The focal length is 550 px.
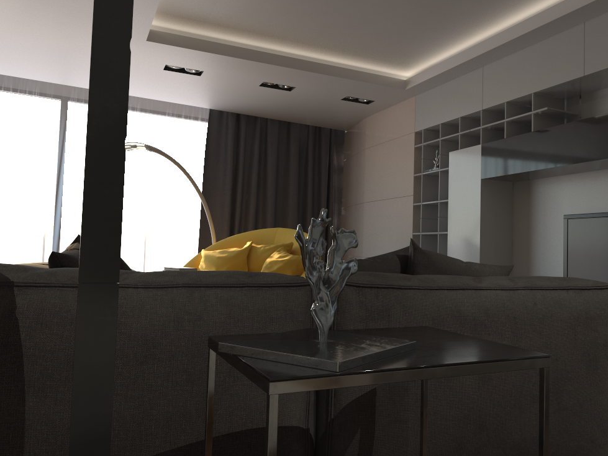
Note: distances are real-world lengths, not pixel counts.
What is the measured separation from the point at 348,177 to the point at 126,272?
6.26 meters

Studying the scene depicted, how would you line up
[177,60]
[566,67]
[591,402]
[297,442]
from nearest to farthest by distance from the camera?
1. [297,442]
2. [591,402]
3. [566,67]
4. [177,60]

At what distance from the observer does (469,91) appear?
5.04 metres

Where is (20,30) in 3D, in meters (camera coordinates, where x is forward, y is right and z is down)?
(4.75, -2.31, -1.62)

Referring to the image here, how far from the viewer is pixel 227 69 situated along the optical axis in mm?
5404

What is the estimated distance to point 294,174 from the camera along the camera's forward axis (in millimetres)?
7597

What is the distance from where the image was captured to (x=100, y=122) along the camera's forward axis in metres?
1.12

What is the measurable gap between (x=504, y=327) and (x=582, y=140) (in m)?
2.71

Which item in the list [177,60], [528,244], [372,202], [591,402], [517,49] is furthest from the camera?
[372,202]

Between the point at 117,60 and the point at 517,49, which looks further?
the point at 517,49

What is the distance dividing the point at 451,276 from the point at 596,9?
9.56 ft

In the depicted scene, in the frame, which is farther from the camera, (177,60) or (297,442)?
(177,60)

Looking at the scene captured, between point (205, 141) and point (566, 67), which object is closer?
point (566, 67)

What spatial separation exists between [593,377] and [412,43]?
388 centimetres

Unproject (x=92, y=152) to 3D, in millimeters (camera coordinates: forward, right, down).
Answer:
(1116, -409, -148)

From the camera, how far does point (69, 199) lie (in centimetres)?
677

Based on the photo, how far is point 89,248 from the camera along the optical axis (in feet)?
3.65

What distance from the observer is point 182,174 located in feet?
23.9

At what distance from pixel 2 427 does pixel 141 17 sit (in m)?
3.62

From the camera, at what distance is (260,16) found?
4.57 meters

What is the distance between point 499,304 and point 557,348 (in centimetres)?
24

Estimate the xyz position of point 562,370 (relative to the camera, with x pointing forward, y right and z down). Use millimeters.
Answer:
(1685, 831, 459)

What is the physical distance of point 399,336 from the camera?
130 cm
